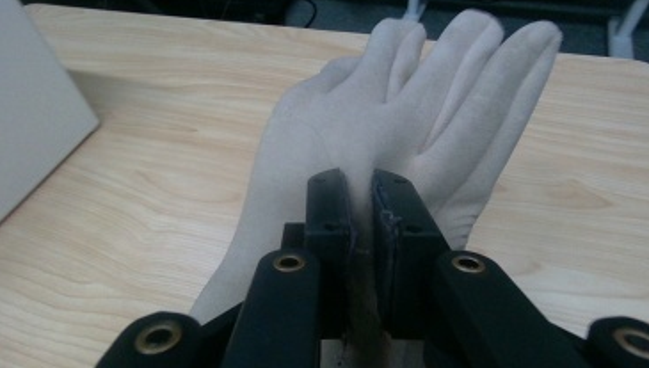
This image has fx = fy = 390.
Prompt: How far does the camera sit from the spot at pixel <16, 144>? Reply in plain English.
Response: Roughly 29.0 centimetres from the viewpoint.

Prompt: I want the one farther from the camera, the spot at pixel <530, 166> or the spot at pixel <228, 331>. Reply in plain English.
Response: The spot at pixel <530, 166> is farther.

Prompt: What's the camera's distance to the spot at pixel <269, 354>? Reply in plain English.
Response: Roughly 5.0 centimetres from the viewpoint.

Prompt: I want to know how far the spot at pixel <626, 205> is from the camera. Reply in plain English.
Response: Roughly 26.5 centimetres.

